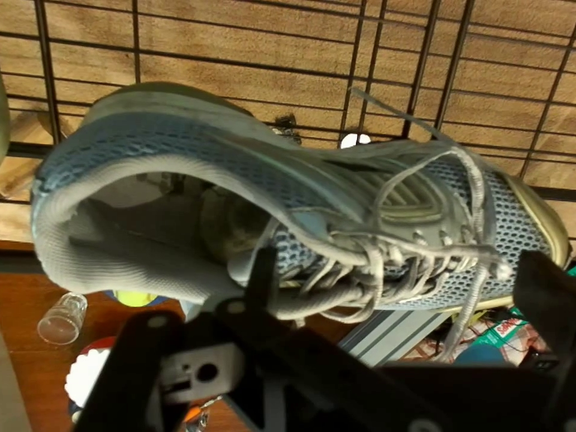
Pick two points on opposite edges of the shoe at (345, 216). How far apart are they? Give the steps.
True span: about 24.4 cm
Endpoints: (36, 177), (567, 244)
Span in pixels = sqrt((567 - 36)^2 + (244 - 177)^2) = 535 px
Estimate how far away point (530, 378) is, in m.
0.093
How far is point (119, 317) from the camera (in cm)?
68.0
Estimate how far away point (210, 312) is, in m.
0.115
